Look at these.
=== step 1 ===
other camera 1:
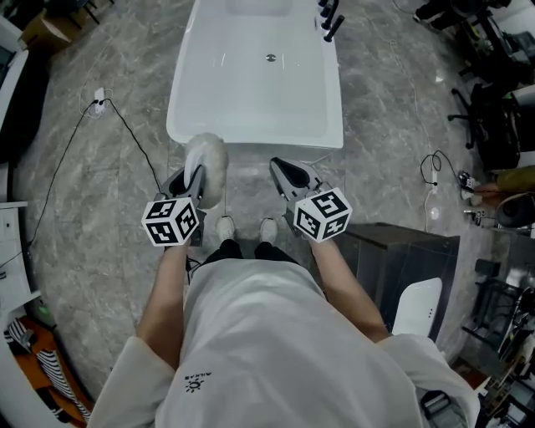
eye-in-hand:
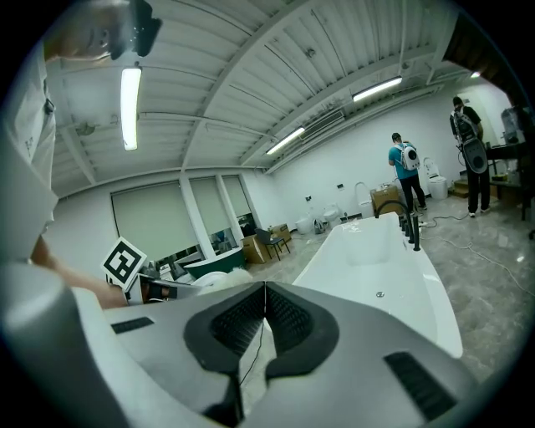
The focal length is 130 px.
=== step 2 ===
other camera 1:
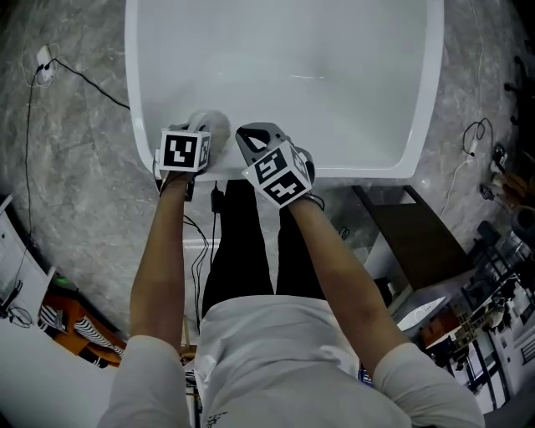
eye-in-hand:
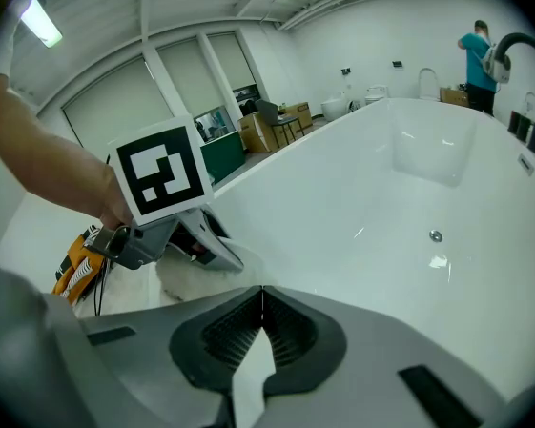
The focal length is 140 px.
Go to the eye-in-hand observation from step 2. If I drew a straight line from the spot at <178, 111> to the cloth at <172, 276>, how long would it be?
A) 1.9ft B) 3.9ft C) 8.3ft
C
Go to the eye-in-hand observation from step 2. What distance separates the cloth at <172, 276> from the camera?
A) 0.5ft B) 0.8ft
A
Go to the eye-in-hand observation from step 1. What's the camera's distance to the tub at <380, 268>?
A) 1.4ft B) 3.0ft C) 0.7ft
B
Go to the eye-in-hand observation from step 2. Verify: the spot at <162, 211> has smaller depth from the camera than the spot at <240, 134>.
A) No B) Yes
B
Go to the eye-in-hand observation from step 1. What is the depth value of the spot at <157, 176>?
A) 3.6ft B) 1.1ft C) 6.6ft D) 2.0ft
C
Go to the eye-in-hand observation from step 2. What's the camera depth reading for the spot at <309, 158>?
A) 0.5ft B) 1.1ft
B
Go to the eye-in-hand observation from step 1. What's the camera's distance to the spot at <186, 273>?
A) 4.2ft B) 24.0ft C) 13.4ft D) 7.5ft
D
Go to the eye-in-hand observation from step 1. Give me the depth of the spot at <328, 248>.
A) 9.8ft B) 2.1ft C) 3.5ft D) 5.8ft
C
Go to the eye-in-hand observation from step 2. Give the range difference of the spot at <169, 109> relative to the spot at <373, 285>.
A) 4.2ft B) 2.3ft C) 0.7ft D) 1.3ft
A
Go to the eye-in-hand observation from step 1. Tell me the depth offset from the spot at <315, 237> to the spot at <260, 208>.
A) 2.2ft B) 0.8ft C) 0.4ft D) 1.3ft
A
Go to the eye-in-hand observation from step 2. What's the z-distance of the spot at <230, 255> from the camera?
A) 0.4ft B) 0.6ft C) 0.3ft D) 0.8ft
B
